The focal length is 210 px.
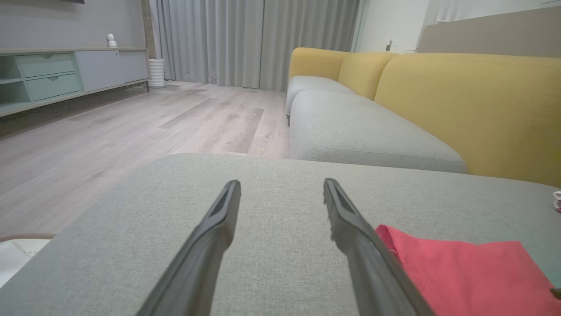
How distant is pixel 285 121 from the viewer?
2.092 m

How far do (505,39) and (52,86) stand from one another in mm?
2820

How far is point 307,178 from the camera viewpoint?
0.401m

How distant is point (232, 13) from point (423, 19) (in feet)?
9.121

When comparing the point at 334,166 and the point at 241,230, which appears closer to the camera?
the point at 241,230

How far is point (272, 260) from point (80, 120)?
215.0cm

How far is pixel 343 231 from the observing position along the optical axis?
80 millimetres

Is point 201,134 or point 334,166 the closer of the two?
point 334,166

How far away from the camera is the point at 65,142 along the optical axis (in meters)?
1.273

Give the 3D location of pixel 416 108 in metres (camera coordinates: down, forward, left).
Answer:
(-0.304, 1.090, -0.703)

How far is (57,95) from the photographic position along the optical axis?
154.0 centimetres

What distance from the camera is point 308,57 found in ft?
8.904

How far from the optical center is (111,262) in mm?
227

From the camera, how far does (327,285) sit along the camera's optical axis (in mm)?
218

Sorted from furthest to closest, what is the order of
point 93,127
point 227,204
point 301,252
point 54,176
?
point 93,127 → point 54,176 → point 301,252 → point 227,204

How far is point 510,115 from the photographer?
614 millimetres

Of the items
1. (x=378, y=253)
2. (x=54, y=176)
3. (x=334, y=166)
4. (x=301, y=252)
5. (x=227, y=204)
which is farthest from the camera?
(x=54, y=176)

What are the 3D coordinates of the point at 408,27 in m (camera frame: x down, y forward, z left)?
(-1.207, 1.786, -1.106)

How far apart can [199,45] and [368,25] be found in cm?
259.0

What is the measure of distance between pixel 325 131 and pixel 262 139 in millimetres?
890

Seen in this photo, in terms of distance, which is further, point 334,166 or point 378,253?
point 334,166

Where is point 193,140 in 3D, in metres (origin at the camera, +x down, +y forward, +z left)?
(-0.186, 1.463, 0.592)

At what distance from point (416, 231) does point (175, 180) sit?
1.267 ft
